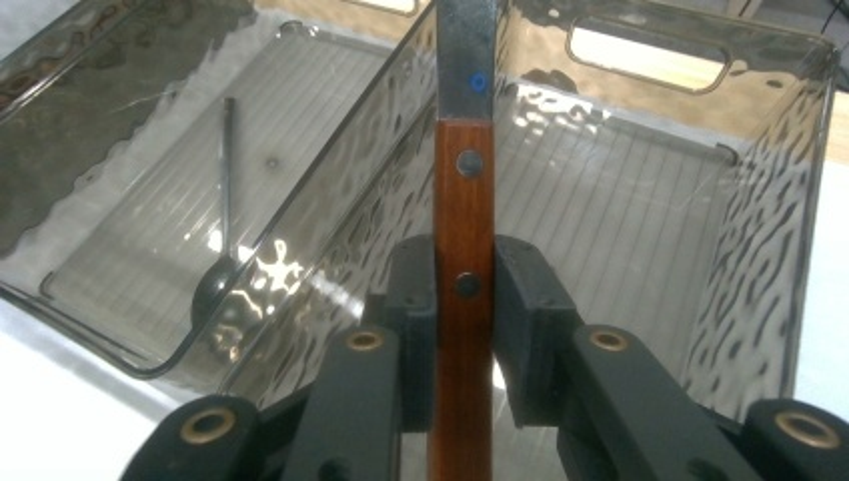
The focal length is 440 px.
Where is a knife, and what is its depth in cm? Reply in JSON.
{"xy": [463, 201], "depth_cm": 8.5}
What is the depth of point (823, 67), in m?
0.20
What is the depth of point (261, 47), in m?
0.33
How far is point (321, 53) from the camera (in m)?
0.33
